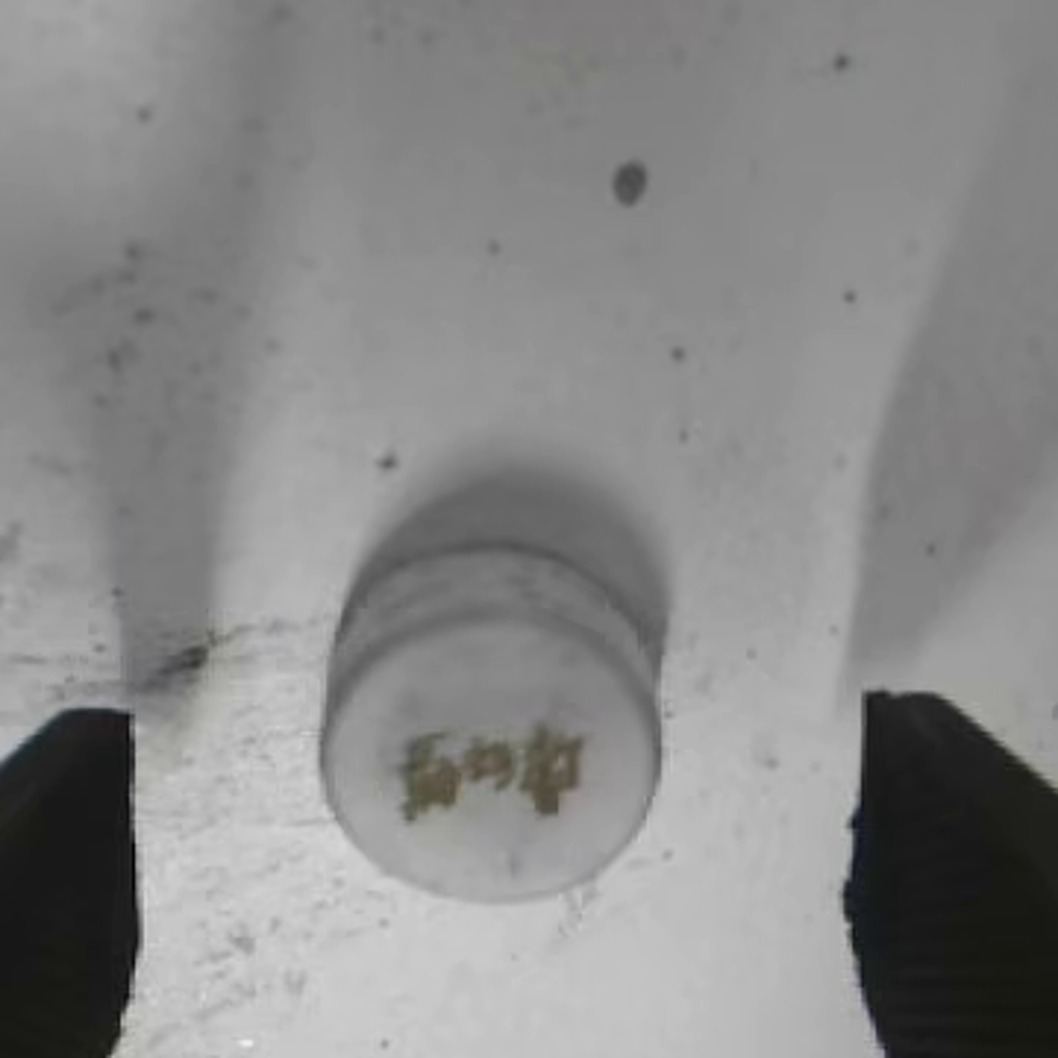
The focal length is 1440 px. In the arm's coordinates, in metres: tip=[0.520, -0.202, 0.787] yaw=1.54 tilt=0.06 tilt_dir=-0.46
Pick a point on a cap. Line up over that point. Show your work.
Cap: pixel (489, 721)
Where the gripper would land: (505, 794)
Gap right in the picture ≈ -0.001 m
Gap up in the picture ≈ 0.007 m
Picture right, in the arm's axes = (cos(yaw), sin(yaw)) = (cos(1.54), sin(1.54)) = (0.031, 1.000)
Picture up, in the arm's axes = (-sin(yaw), cos(yaw)) = (-1.000, 0.031)
Move = gap right * picture right + gap up * picture up = -0.001 * (0.031, 1.000) + 0.007 * (-1.000, 0.031) = (-0.007, -0.001) m
Target = tip + move = (0.520, -0.202) + (-0.007, -0.001) = (0.513, -0.203) m
Length of the move = sqrt((-0.007)^2 + (-0.001)^2) = 0.007 m
Lined up before moving (within 0.02 m)? 0.007 < 0.02, so yes
